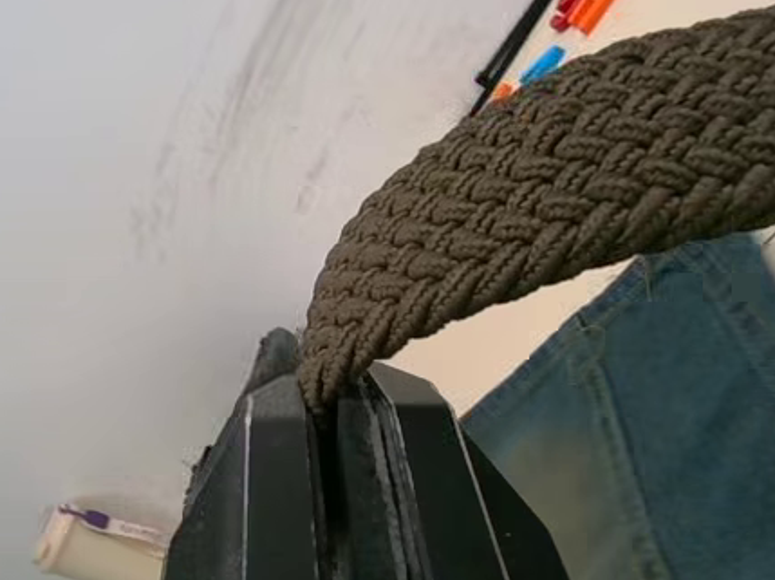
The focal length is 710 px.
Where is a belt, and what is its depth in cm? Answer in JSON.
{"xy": [569, 156], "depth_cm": 7.1}
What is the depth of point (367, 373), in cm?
8.3
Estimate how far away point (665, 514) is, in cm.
24.6
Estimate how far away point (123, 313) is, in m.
0.74
